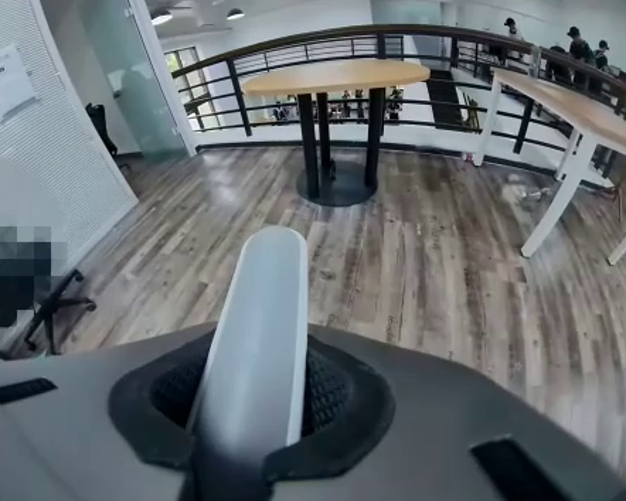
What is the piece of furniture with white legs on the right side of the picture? a wooden-topped table
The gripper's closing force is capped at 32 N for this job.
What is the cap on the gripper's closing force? 32 N
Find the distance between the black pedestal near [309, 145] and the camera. 107 centimeters.
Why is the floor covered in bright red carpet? It isn't red carpet; the floor has brownish-grey wood-look planks.
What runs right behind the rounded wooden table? a dark metal railing
